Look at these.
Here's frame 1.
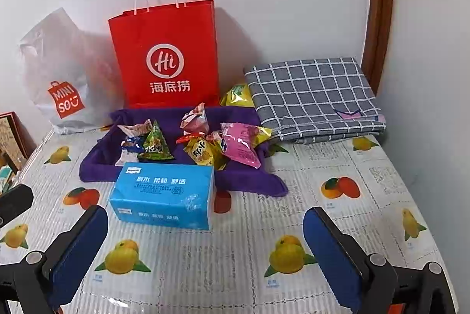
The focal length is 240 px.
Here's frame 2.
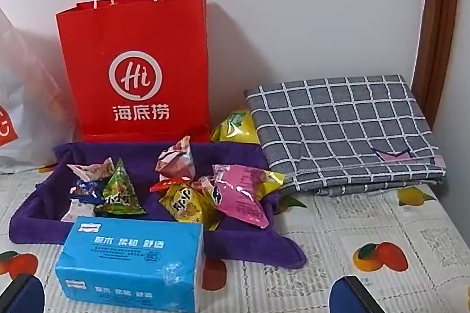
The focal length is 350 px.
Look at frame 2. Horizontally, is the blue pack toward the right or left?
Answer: Left.
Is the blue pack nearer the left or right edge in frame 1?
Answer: Left.
